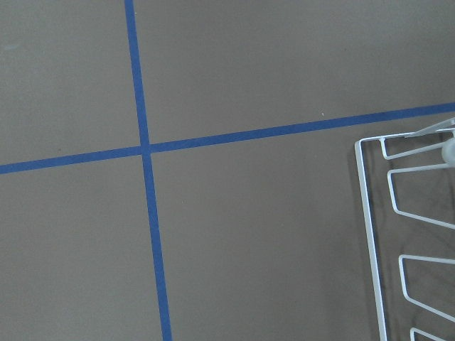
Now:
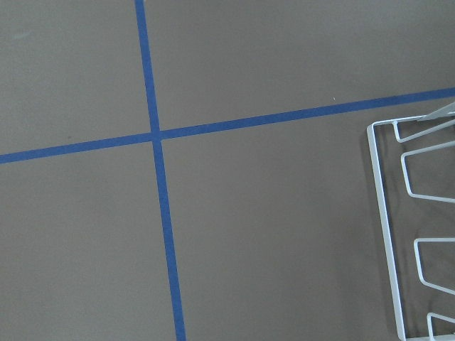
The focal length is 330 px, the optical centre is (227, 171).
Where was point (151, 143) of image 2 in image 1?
[140, 156]
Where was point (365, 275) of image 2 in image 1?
[349, 290]
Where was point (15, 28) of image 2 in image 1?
[6, 39]
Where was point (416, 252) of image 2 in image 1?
[400, 268]
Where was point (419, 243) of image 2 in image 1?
[404, 259]
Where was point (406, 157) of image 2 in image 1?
[392, 174]
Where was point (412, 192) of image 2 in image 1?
[398, 209]
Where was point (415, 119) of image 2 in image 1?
[403, 136]
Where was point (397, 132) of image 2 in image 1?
[384, 149]
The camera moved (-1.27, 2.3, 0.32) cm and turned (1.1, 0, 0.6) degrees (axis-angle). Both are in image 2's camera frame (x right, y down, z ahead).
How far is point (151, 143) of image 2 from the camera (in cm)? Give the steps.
Match in image 1: (140, 156)
Lens distortion: small
Corrected for the turn = (140, 156) rotated by (-1.1, 0, -0.6) degrees = (140, 163)
Parallax in y = 163 - 143 = 20 px
Pixels from centre = 163 - 171 = -8 px
Depth = (focal length * move down - pixels from centre * move ahead) / parallax = (330 * 2.3 - (-8) * 0.32) / 20 = (759 - (-2.56)) / 20 = 761.56 / 20 = 38.1 cm
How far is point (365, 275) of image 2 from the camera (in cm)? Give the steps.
Match in image 1: (349, 290)
Lens distortion: small
Corrected for the turn = (349, 290) rotated by (-1.1, 0, -0.6) degrees = (351, 296)
Parallax in y = 296 - 275 = 21 px
Pixels from centre = 296 - 171 = 125 px
Depth = (focal length * move down - pixels from centre * move ahead) / parallax = (330 * 2.3 - 125 * 0.32) / 21 = (759 - 40) / 21 = 719 / 21 = 34.2 cm
